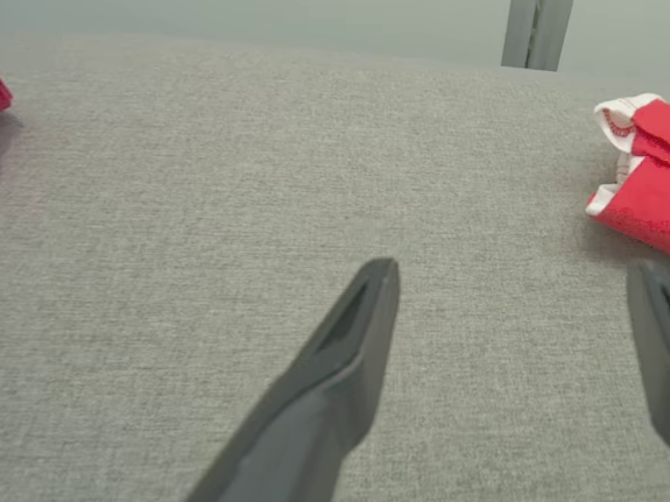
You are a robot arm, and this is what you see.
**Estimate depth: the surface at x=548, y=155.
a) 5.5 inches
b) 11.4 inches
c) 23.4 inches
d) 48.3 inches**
b

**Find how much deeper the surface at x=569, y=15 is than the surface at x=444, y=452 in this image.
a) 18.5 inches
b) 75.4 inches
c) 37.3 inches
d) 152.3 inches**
a

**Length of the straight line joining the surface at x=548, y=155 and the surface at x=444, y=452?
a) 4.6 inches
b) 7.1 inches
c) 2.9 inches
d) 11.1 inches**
b

